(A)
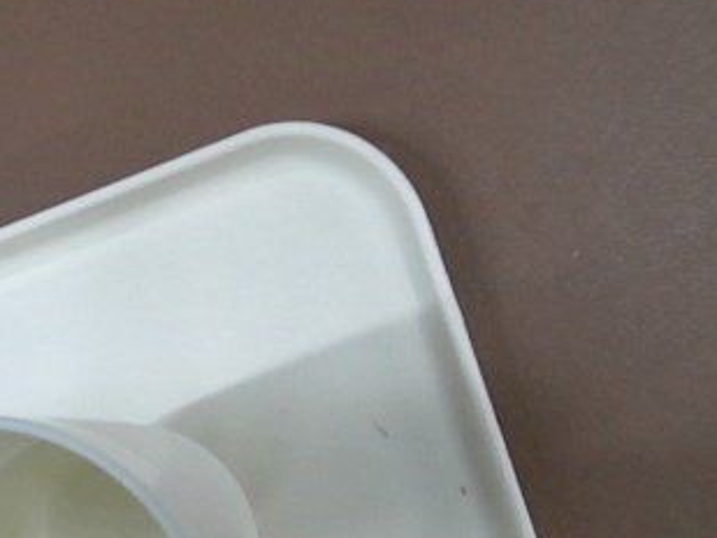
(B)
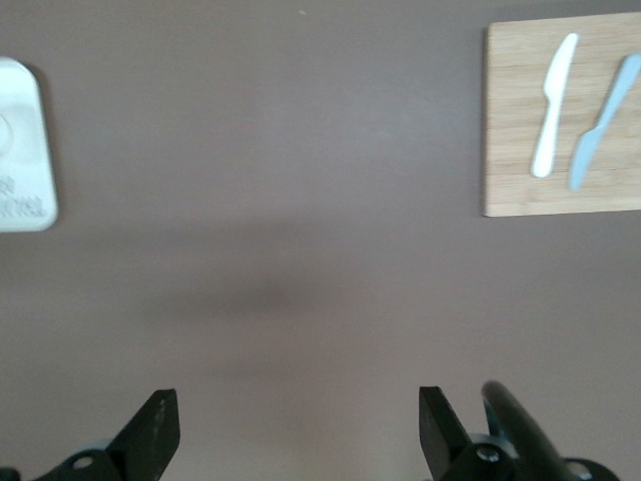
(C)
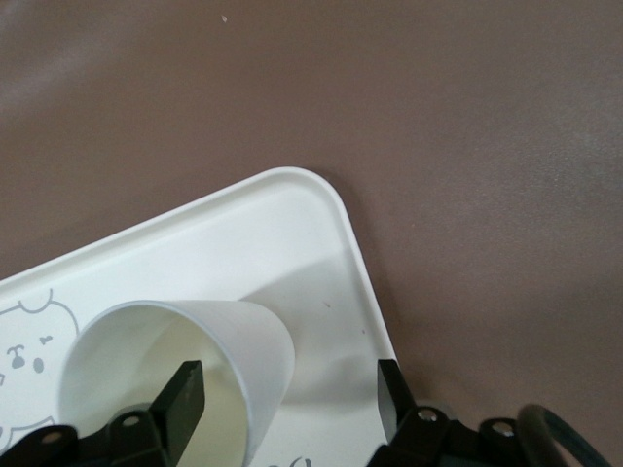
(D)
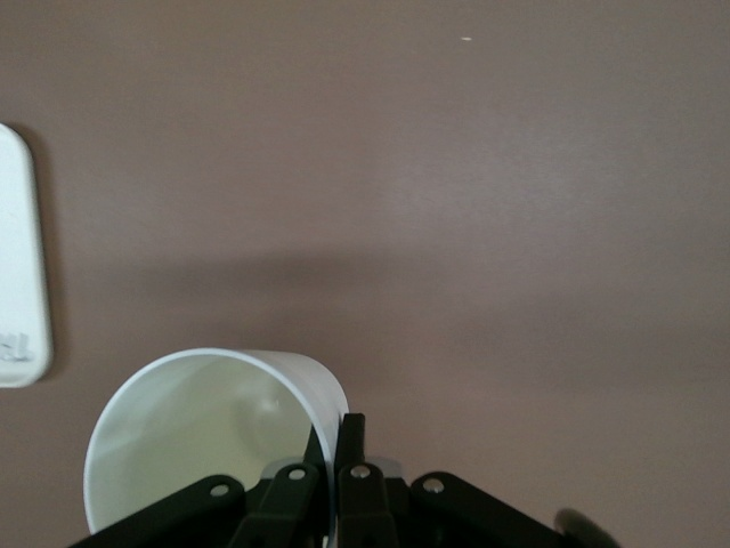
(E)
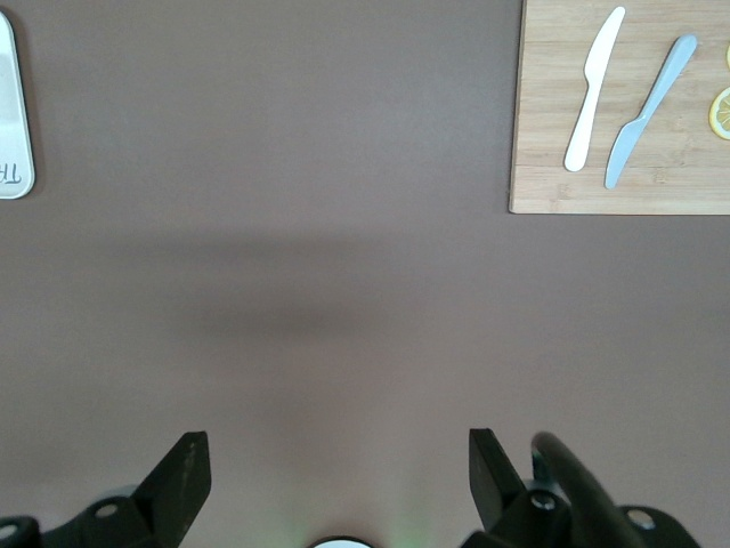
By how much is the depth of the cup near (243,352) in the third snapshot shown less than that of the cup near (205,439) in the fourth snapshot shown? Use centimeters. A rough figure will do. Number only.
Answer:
5
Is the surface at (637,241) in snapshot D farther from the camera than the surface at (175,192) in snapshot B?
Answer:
no
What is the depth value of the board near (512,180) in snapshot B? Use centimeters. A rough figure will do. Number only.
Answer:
53
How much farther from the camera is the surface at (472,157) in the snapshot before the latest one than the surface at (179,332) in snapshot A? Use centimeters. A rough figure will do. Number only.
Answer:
11
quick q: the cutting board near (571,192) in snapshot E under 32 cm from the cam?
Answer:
no
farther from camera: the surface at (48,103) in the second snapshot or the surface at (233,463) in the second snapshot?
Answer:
surface at (233,463) in the second snapshot
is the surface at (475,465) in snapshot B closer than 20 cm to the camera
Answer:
yes
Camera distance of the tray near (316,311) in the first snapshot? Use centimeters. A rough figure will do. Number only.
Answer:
21
